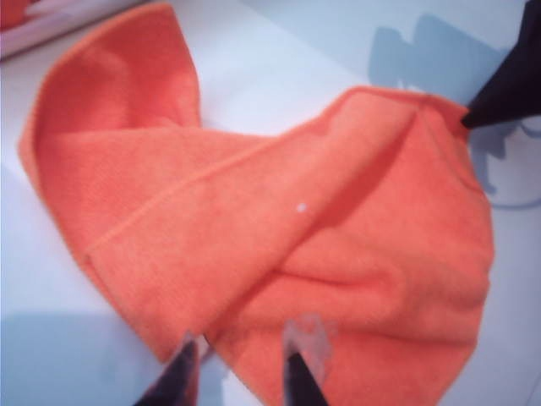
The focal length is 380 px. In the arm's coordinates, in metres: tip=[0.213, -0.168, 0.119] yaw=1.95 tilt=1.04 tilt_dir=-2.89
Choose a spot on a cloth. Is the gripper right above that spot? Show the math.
Cloth: pixel (350, 219)
Where the gripper would land: (209, 388)
Error right in the picture ≈ 0.072 m
Error up in the picture ≈ 0.093 m
Picture right, in the arm's axes = (cos(yaw), sin(yaw)) = (cos(1.95), sin(1.95)) = (-0.370, 0.929)
Picture up, in the arm's axes = (-sin(yaw), cos(yaw)) = (-0.929, -0.370)
Move = error right × picture right + error up × picture up = 0.072 × (-0.370, 0.929) + 0.093 × (-0.929, -0.370) = (-0.113, 0.032) m
Target = tip + move = (0.213, -0.168) + (-0.113, 0.032) = (0.100, -0.136) m
Length of the move = √((-0.113)² + 0.032²) = 0.117 m
Lined up (within 0.02 m)? 0.117 ≥ 0.02, so no
